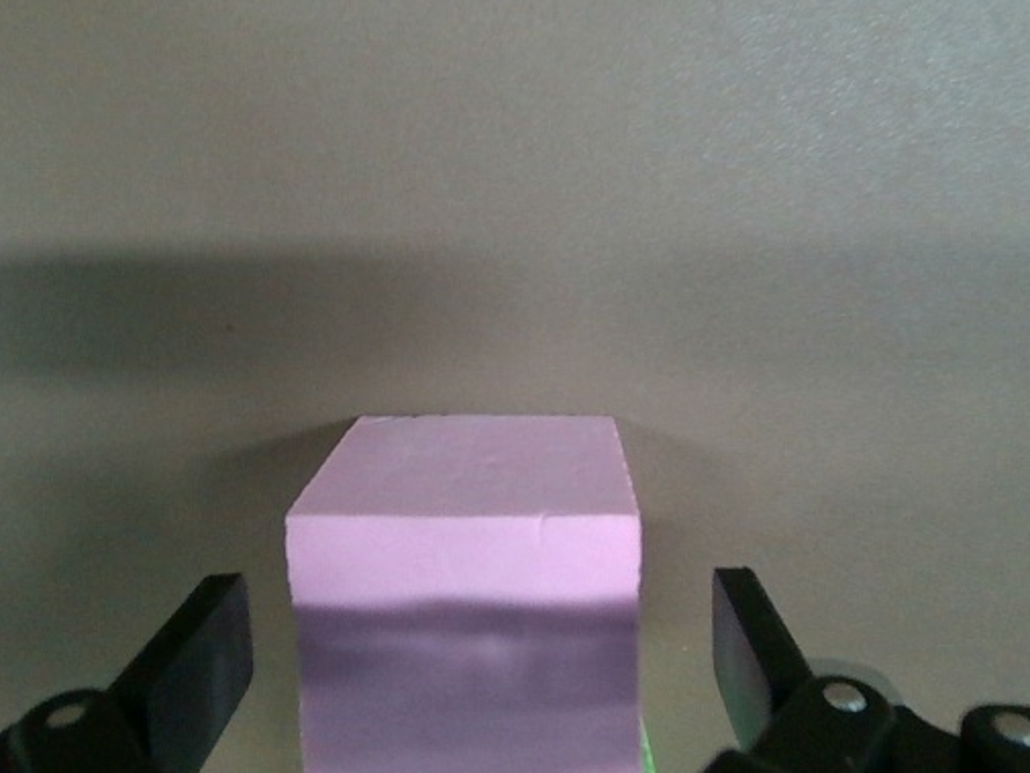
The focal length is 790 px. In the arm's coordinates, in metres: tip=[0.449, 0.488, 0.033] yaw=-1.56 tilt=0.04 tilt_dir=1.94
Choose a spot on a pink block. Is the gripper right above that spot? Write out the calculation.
Pink block: at (466, 588)
Spot straight below the gripper: (483, 582)
Gap right in the picture ≈ 0.000 m
Gap up in the picture ≈ 0.014 m
Picture right, in the arm's axes = (cos(yaw), sin(yaw)) = (cos(-1.56), sin(-1.56)) = (0.011, -1.000)
Picture up, in the arm's axes = (-sin(yaw), cos(yaw)) = (1.000, 0.011)
Move = gap right × picture right + gap up × picture up = 0.000 × (0.011, -1.000) + 0.014 × (1.000, 0.011) = (0.014, 0.000) m
Target = tip + move = (0.449, 0.488) + (0.014, 0.000) = (0.463, 0.488) m
Length of the move = √(0.014² + 0.000²) = 0.014 m
Lined up (within 0.02 m)? 0.014 < 0.02, so yes
